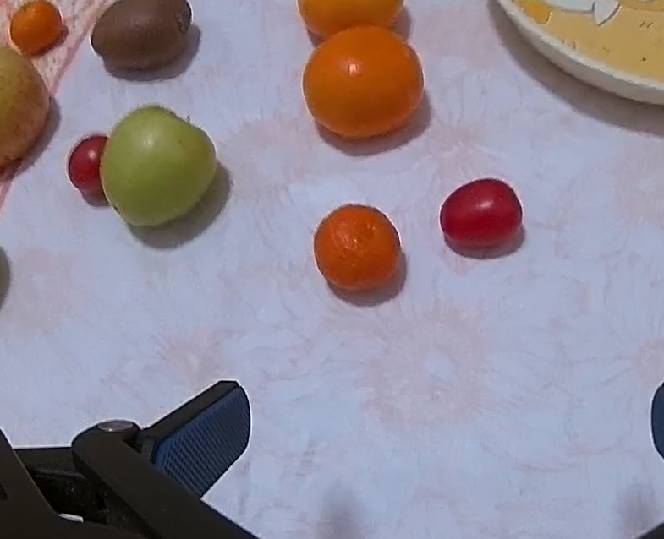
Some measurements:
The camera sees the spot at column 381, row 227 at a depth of 257 millimetres.
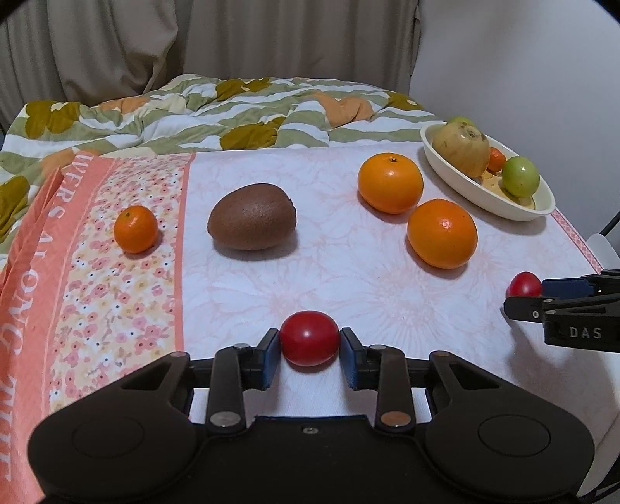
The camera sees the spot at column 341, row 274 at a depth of 205 millimetres.
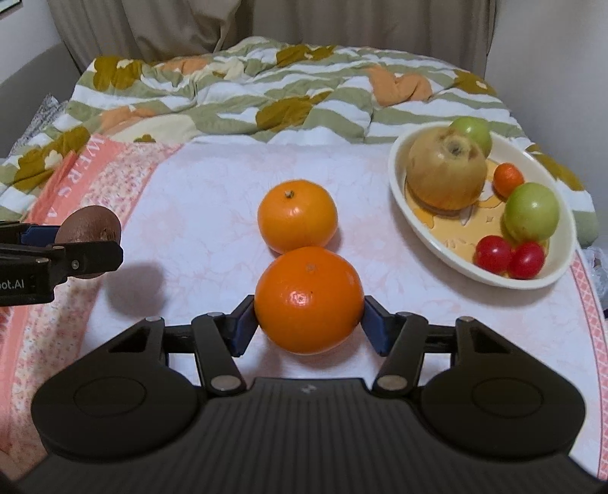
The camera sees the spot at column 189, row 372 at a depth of 158 millimetres.
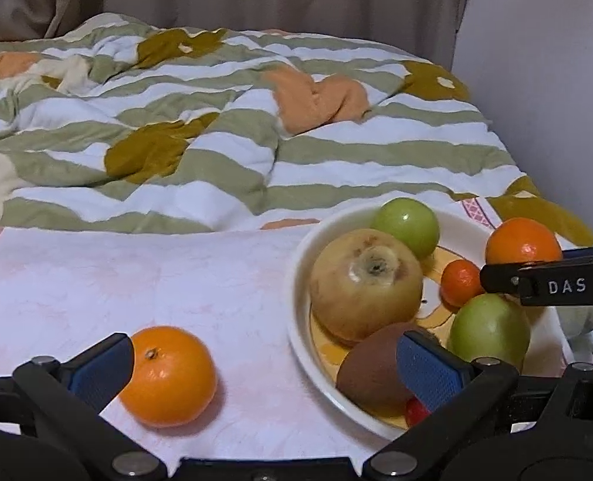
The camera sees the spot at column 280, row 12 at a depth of 1229 millimetres.
